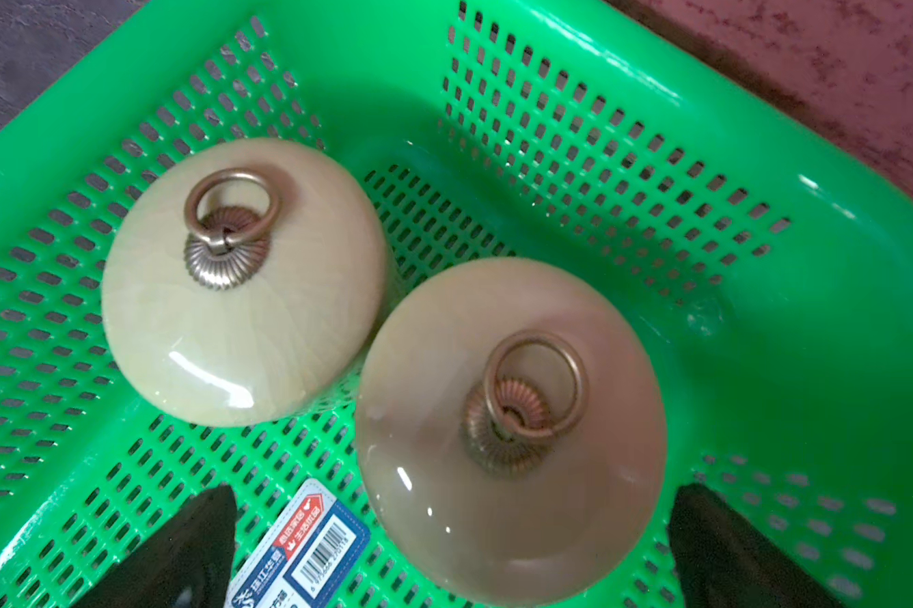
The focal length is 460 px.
Question: I'm aiming for the basket seen at [359, 30]: left or right from here?
A. right
B. left
Answer: B.

Question: I'm aiming for the beige round ceramic tea canister seen at [245, 272]: left or right from here?
A. left
B. right
Answer: A.

Question: Given the gripper's current pointing direction, how far ahead of the fingertips is the basket seen at [359, 30]?
A. 14.2 cm
B. 22.0 cm
Answer: A.

Question: What vertical correction in the tool frame aligns the tool tip with the basket seen at [359, 30]?
A. 8.1 cm up
B. 8.1 cm down
Answer: A.

Question: How deep is the beige round ceramic tea canister seen at [245, 272] relative to the fingertips, in the gripper's pointing direction?
A. 6.7 cm
B. 4.6 cm
Answer: B.

Question: Up or down relative to the camera picture to get the arm pointing at the beige round ceramic tea canister seen at [245, 272]?
A. up
B. down
Answer: A.

